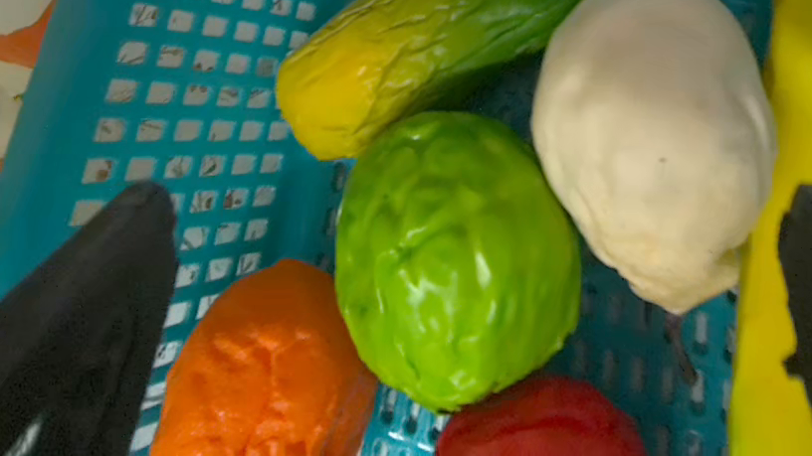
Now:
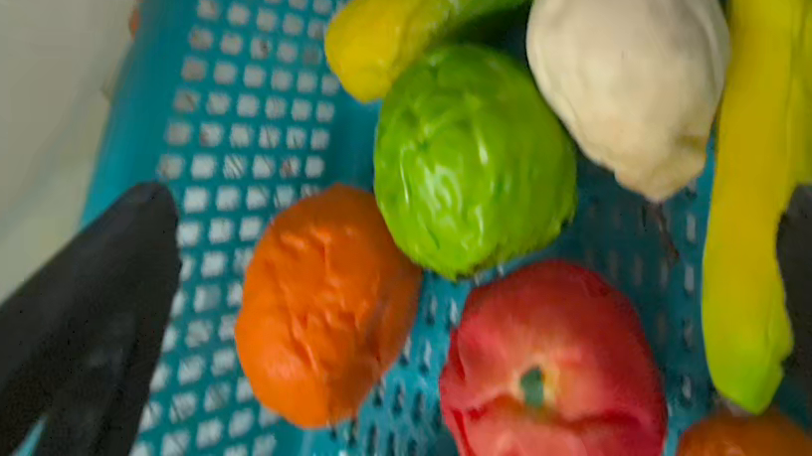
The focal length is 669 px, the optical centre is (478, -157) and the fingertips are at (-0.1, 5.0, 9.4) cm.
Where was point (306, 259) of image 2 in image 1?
[247, 374]
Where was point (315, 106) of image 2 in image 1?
[261, 158]
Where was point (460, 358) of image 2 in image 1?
out of view
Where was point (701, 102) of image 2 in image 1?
[747, 216]
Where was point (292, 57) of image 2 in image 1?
[235, 100]
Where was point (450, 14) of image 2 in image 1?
[435, 68]
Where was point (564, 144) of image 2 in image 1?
[574, 248]
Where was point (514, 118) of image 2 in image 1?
[520, 221]
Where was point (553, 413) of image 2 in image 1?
out of view
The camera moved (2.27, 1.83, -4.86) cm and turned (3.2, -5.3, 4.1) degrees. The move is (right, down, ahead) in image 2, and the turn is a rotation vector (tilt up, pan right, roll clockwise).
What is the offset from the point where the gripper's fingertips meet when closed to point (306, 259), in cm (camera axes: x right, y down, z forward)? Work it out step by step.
Same point in image 1: (247, 374)
Lens distortion: small
With the camera's turn undone = (247, 374) rotated by (-3.2, 5.3, -4.1) degrees = (345, 437)
Disparity in y = 437 - 259 = 178 px
Pixels from centre = 437 - (-157) = 594 px
Depth = (focal length × move down - pixels from centre × move ahead) / disparity = (669 × 1.83 - 594 × (-4.86)) / 178 = (1224.27 - (-2886.84)) / 178 = 4111.11 / 178 = 23.1 cm
Right of the camera ≈ -5.9 cm
Down from the camera ≈ 13.5 cm
From the fingertips = (right, down, depth) - fingertips = (-5.9, 13.5, 23.1) - (-0.1, 5.0, 9.4) = (-5.8, 8.5, 13.7) cm
Between the fingers? no
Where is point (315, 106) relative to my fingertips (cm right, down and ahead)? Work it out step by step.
Same point in image 1: (261, 158)
Lens distortion: small
With the camera's turn undone = (261, 158) rotated by (-3.2, 5.3, -4.1) degrees = (347, 209)
Disparity in y = 209 - 106 = 103 px
Pixels from centre = 209 - (-157) = 366 px
Depth = (focal length × move down - pixels from centre × move ahead) / disparity = (669 × 1.83 - 366 × (-4.86)) / 103 = (1224.27 - (-1778.76)) / 103 = 3003.03 / 103 = 29.2 cm
Right of the camera ≈ -7.1 cm
Down from the camera ≈ 10.8 cm
From the fingertips = (right, down, depth) - fingertips = (-7.1, 10.8, 29.2) - (-0.1, 5.0, 9.4) = (-7.0, 5.8, 19.8) cm
Between the fingers? no
